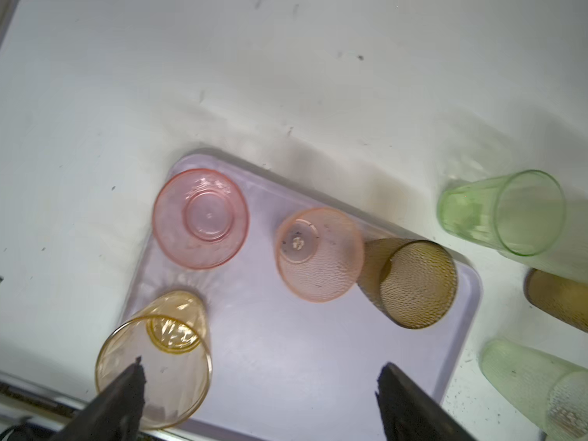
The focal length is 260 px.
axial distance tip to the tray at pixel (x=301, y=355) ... 14.6 centimetres
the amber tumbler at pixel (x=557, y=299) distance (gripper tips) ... 38.6 centimetres
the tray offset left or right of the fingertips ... 5.0 centimetres right
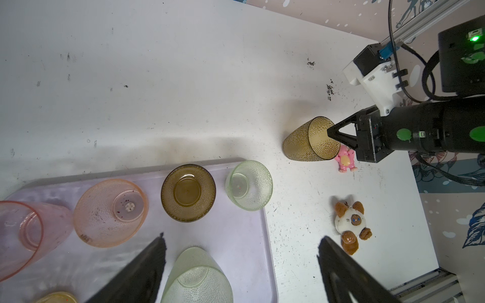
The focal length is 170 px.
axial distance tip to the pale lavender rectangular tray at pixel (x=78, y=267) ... 8.7 centimetres
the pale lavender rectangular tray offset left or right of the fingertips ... 23.0 centimetres left
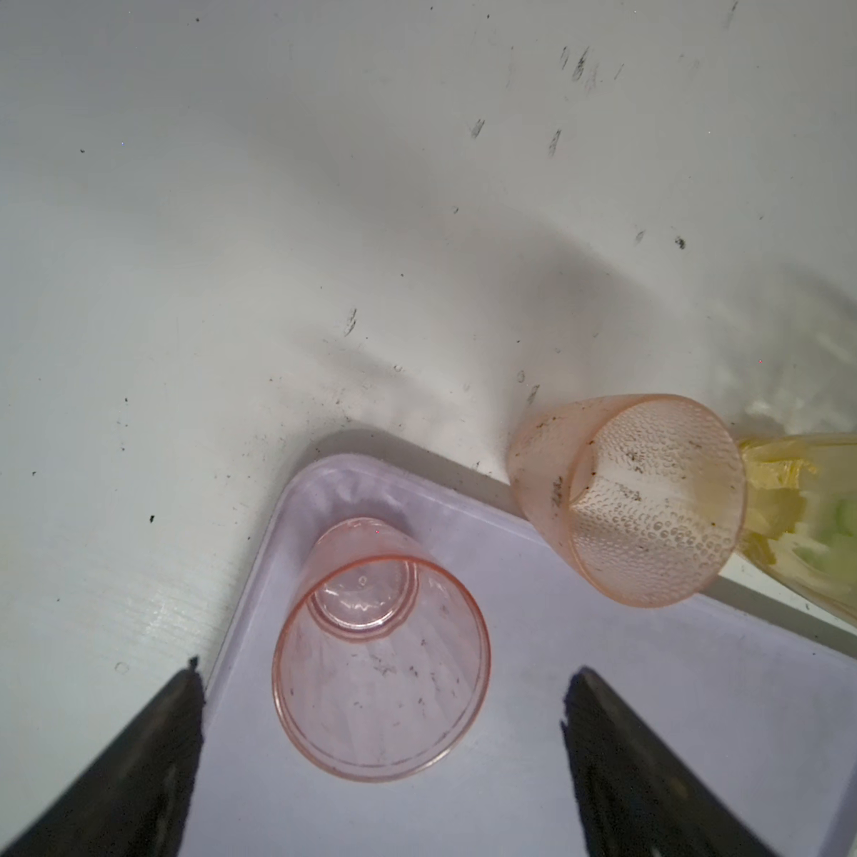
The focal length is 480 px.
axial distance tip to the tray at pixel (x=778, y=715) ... 11.3 centimetres
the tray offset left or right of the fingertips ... 23.1 centimetres right
